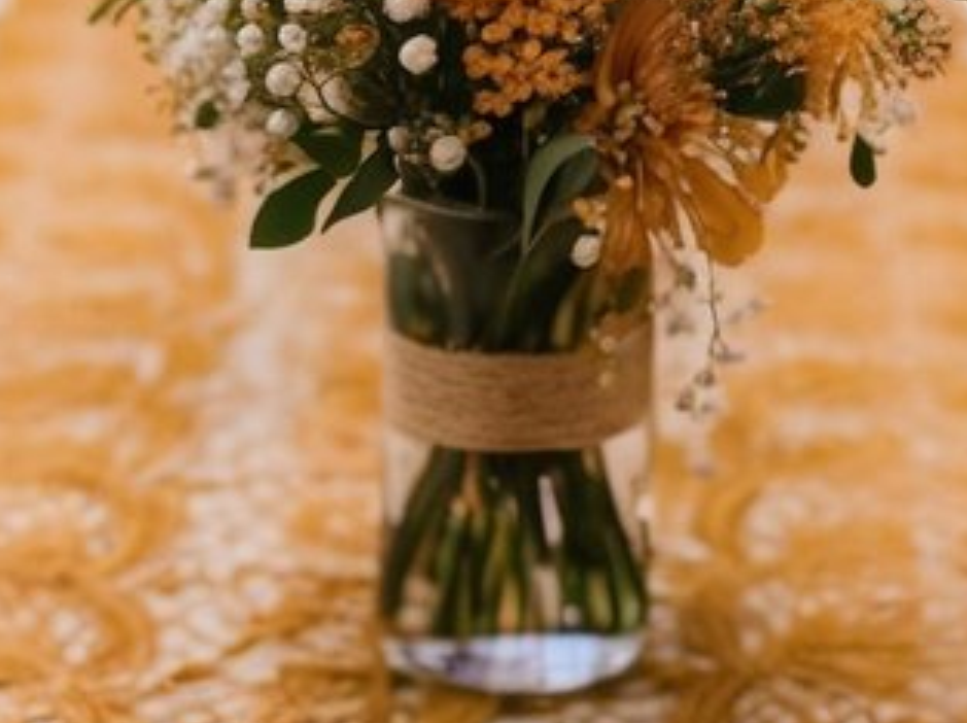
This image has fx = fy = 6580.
From the viewpoint of this photo, the glass vase at (508, 455) is 7.0 feet away.
The width of the glass vase at (508, 455) is 0.3 feet.
Judging from the image, the glass vase at (508, 455) is about 0.5 feet long.
